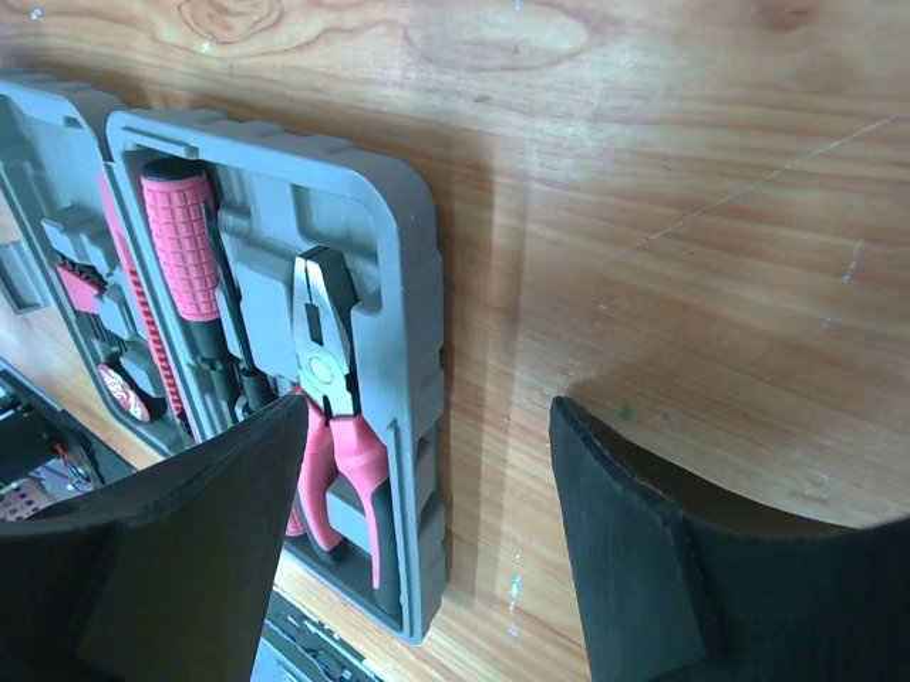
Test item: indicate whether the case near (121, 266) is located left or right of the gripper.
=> left
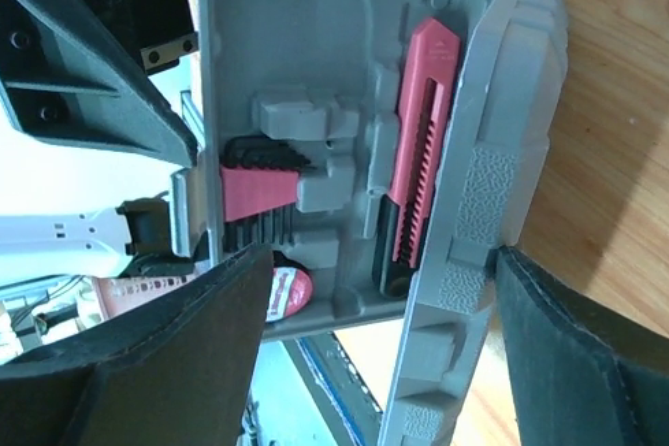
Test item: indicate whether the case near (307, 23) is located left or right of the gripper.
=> left
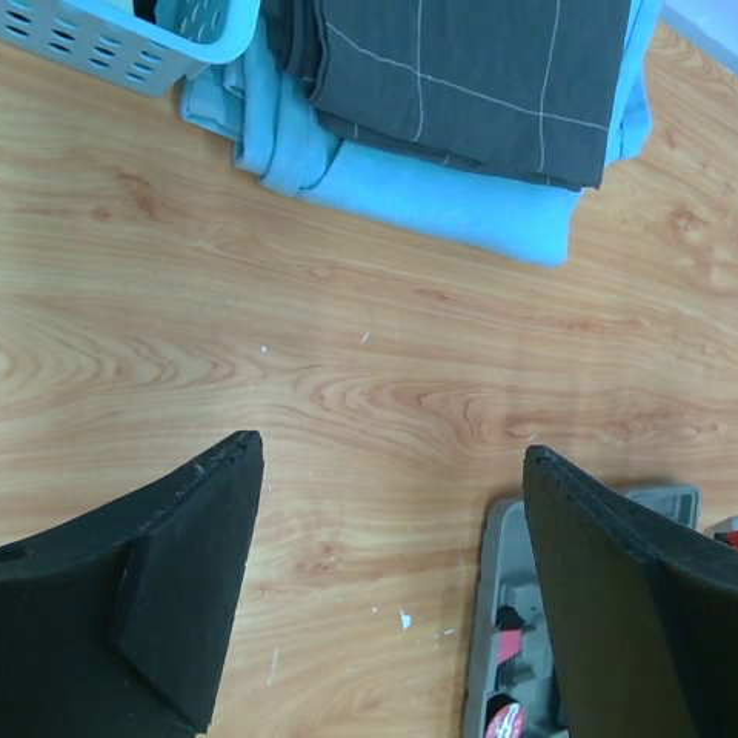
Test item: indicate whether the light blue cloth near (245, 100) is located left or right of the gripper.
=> left
